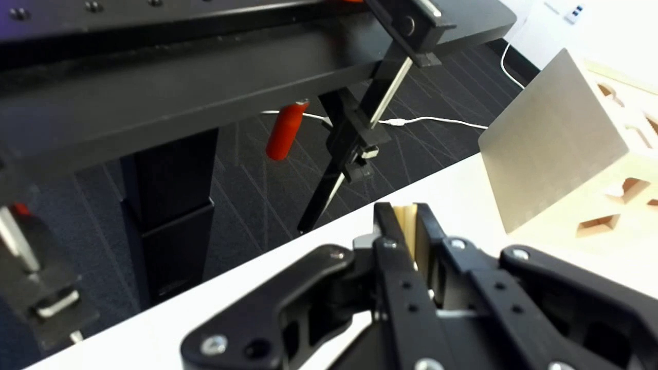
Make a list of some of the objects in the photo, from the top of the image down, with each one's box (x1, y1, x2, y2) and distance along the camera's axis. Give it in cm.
- black bar clamp: [298, 0, 455, 234], 20.2 cm
- wooden shape sorter box: [479, 49, 658, 249], 34.0 cm
- red clamp handle: [266, 100, 309, 161], 33.6 cm
- black bar clamp: [0, 207, 99, 350], 14.9 cm

